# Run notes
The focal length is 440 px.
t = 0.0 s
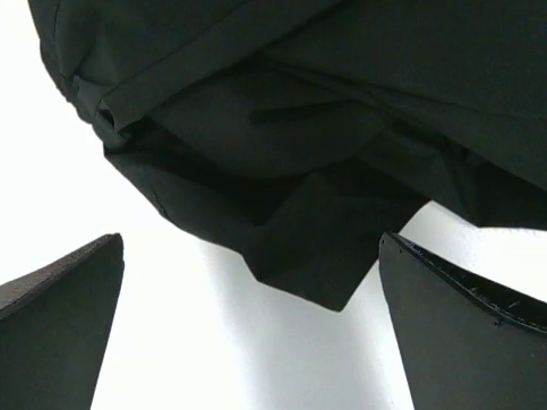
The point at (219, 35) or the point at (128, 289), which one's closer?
point at (219, 35)
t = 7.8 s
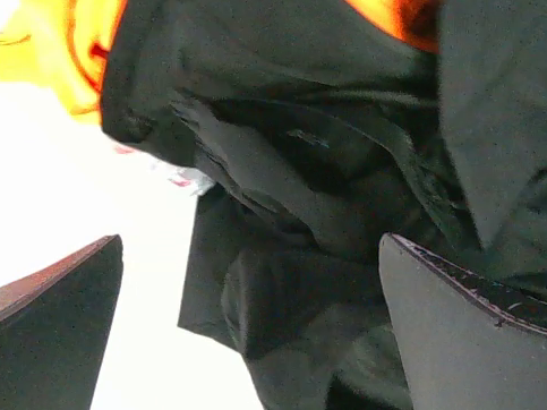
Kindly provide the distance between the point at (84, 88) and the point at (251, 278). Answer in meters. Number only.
0.222
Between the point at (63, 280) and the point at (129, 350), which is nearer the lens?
point at (63, 280)
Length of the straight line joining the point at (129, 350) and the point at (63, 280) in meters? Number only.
0.501
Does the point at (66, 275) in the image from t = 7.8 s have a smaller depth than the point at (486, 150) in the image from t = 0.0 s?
Yes.
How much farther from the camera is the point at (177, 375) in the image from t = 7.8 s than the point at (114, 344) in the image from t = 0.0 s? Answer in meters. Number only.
0.149
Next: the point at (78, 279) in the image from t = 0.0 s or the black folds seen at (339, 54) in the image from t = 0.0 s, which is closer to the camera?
point at (78, 279) in the image from t = 0.0 s
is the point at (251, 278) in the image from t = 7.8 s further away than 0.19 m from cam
Yes.
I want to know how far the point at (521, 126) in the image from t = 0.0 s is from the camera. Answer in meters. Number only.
0.191
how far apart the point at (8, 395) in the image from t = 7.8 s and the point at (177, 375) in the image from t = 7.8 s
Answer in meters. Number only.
0.494
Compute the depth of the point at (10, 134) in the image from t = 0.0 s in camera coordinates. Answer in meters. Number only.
0.478
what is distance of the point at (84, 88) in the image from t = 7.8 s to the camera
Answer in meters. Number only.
0.385
